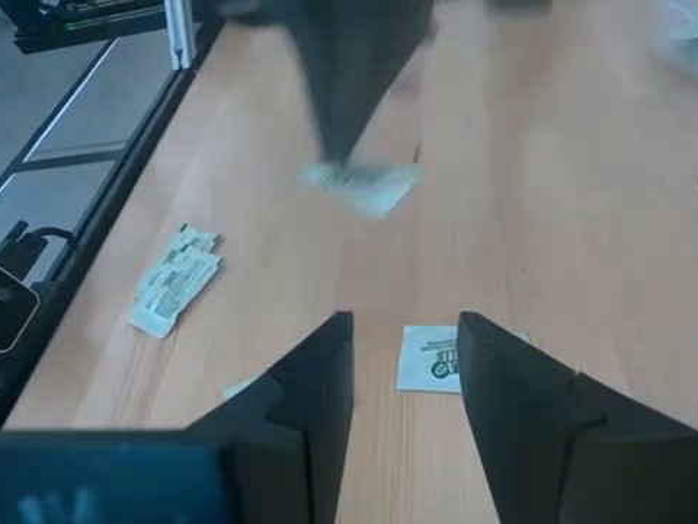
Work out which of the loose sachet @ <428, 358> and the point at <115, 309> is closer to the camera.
The closer one is the loose sachet @ <428, 358>.
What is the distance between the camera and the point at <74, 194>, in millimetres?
That's 1966 mm.
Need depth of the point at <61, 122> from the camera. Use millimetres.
Maybe 2405 mm.
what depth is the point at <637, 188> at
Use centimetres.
It's 27.1 cm away.
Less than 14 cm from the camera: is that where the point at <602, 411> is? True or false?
True.
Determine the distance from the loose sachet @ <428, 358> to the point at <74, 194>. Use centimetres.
Somewhere around 211.2 cm.
